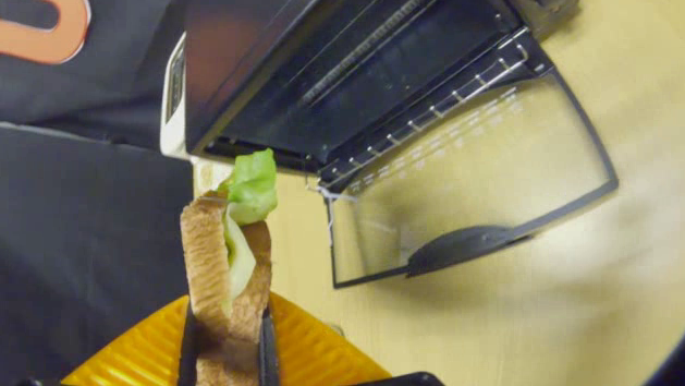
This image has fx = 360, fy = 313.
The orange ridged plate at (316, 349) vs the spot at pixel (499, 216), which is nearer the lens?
orange ridged plate at (316, 349)
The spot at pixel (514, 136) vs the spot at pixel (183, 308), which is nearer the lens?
spot at pixel (183, 308)
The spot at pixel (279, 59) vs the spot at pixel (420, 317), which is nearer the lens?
spot at pixel (279, 59)
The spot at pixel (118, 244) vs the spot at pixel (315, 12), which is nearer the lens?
spot at pixel (315, 12)
